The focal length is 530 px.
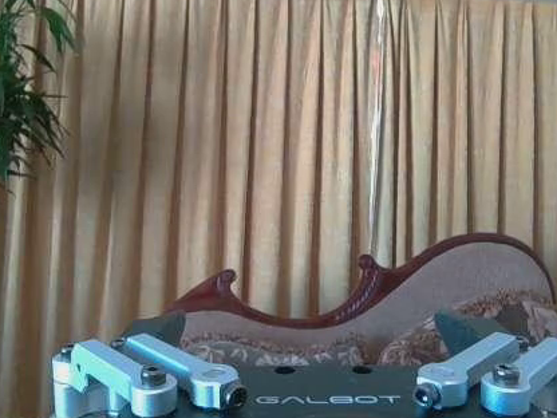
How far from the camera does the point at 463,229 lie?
8.867 feet

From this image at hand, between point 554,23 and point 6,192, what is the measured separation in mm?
3014

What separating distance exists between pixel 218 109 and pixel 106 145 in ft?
1.921

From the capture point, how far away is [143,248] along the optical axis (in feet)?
8.618

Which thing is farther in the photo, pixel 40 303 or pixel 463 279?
pixel 40 303

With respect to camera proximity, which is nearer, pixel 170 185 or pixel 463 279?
pixel 463 279

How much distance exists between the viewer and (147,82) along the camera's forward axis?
264.6 cm

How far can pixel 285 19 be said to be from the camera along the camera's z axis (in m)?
2.707

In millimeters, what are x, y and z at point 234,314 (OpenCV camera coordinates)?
(-170, 411, 2080)

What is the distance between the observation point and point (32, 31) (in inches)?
101.52

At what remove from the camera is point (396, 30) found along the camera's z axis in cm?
276.8

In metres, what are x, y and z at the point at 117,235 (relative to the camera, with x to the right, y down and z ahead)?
(-0.797, 0.128, 2.621)

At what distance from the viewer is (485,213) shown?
2780 millimetres

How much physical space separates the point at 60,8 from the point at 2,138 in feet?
3.537

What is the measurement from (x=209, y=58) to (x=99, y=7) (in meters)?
0.603

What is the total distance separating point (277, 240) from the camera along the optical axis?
264.8 centimetres

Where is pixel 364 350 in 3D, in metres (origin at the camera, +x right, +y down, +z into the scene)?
(0.316, 0.517, 1.938)

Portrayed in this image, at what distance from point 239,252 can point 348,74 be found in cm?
107.2

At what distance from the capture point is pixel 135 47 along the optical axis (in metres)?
2.644

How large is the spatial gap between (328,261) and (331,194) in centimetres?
33.8

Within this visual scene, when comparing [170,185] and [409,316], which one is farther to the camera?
[170,185]
